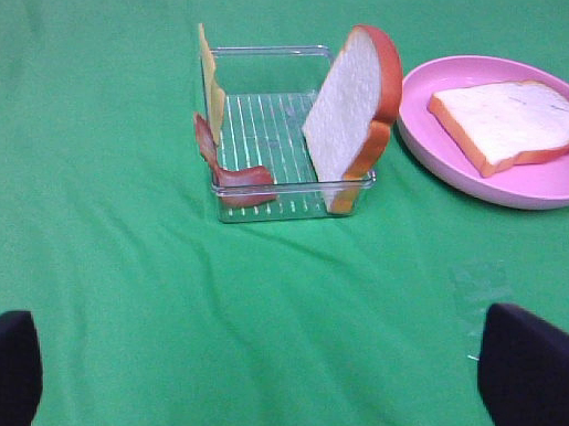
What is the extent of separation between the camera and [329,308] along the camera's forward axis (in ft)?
1.374

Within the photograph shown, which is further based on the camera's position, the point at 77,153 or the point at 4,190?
the point at 77,153

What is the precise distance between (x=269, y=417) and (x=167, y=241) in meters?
0.162

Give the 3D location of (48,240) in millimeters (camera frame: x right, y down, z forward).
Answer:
(-189, 22, 431)

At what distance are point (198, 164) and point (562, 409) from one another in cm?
43.1

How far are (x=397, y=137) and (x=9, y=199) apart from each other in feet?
1.200

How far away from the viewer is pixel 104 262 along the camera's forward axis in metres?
0.424

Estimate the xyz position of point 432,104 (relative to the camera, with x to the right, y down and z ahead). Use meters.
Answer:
(0.152, -0.112, 0.569)

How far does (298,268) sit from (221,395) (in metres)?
0.118

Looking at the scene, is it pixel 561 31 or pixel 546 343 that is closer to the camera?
pixel 546 343

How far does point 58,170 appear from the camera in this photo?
0.479 meters

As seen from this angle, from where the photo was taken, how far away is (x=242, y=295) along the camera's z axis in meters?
0.418

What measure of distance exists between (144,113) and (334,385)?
0.321m

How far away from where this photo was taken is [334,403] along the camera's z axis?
37.3 cm

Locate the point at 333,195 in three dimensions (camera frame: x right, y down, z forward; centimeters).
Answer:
(4.0, -1.4, 45.2)

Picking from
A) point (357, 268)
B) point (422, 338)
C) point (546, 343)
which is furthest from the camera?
point (357, 268)

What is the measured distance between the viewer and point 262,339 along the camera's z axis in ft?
1.300

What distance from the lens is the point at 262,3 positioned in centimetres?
69.1

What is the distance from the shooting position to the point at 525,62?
2.165ft

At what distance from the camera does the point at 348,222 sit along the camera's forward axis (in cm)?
47.5

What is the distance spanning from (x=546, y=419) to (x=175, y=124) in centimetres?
47.6

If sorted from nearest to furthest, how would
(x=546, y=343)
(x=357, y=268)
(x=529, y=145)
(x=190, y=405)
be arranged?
1. (x=546, y=343)
2. (x=190, y=405)
3. (x=357, y=268)
4. (x=529, y=145)
